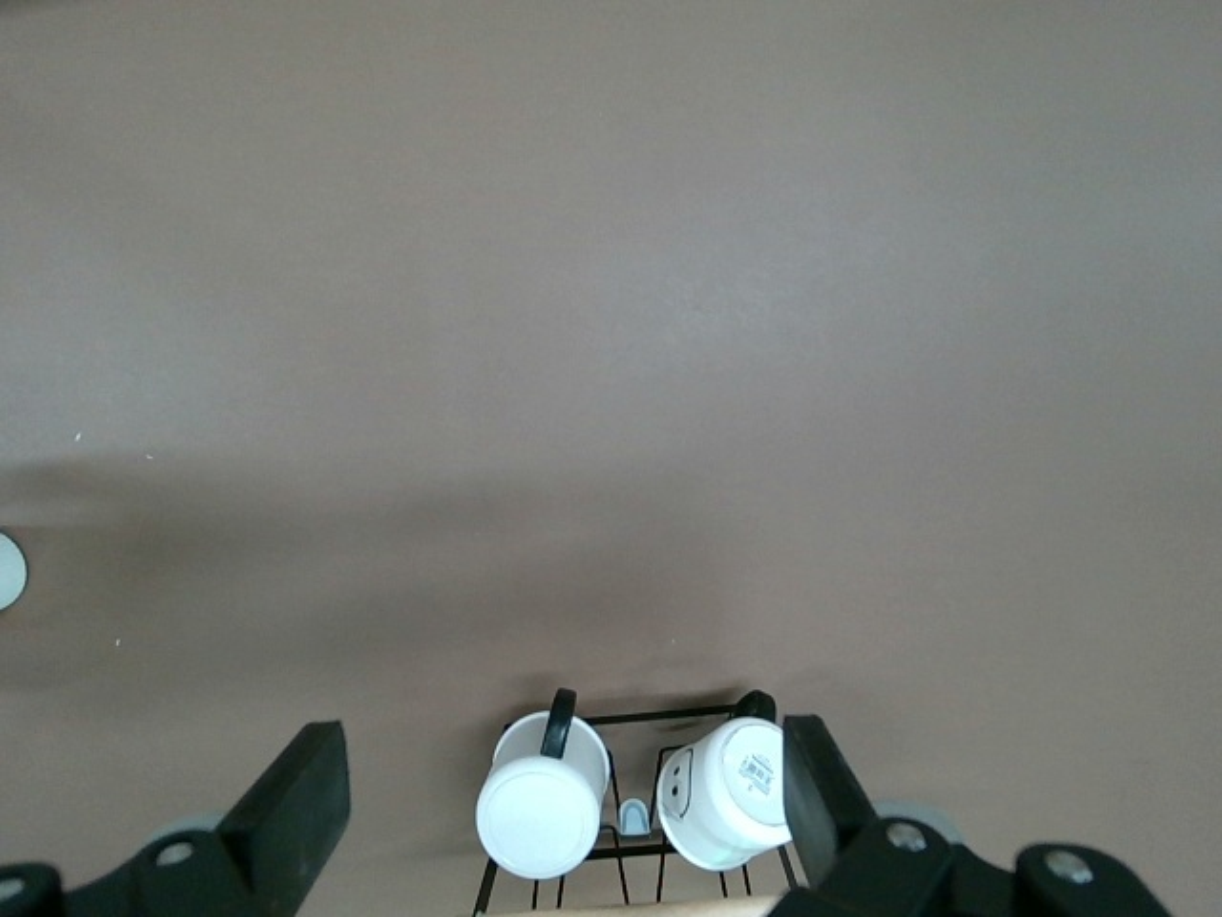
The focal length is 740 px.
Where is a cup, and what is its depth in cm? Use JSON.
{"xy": [545, 788], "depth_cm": 51.2}
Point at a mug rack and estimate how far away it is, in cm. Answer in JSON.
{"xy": [625, 851], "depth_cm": 63.3}
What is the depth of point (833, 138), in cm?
59.1
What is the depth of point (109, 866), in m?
0.681
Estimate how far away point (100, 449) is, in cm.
63.4
